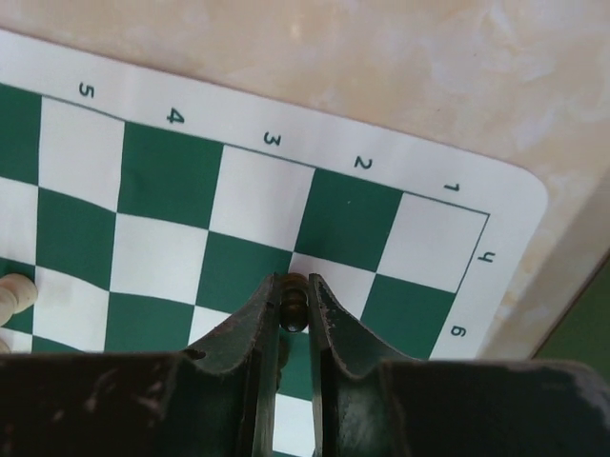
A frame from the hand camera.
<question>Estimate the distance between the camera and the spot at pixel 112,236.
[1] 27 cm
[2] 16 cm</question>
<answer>2</answer>
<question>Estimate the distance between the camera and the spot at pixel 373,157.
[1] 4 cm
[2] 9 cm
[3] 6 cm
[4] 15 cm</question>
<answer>4</answer>
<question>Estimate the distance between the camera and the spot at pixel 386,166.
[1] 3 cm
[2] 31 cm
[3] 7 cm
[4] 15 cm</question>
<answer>4</answer>
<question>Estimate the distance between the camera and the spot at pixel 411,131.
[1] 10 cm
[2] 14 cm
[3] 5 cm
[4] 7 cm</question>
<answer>2</answer>
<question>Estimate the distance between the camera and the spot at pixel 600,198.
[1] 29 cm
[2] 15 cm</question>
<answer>2</answer>
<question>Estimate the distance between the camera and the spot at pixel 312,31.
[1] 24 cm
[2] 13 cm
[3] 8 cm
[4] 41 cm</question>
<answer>2</answer>
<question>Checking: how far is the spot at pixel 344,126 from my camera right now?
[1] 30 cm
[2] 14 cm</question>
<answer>2</answer>
